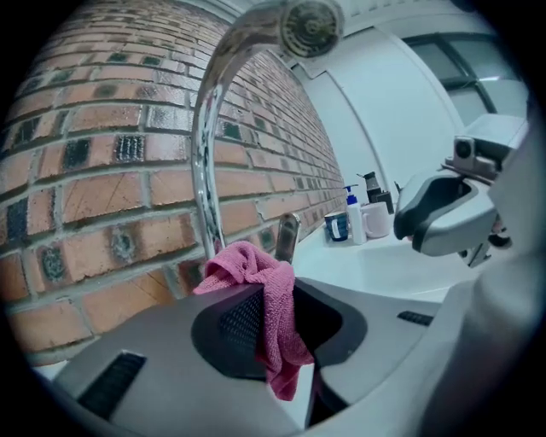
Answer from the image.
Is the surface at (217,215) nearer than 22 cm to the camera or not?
Yes.

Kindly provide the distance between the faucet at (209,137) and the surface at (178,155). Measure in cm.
Approximately 10.3 cm.

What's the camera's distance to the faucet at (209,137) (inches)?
Approximately 3.9 in.

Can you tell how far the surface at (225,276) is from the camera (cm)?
Approximately 9.5 cm.

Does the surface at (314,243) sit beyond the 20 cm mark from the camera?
Yes.

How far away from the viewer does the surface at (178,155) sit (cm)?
Approximately 15.6 cm.

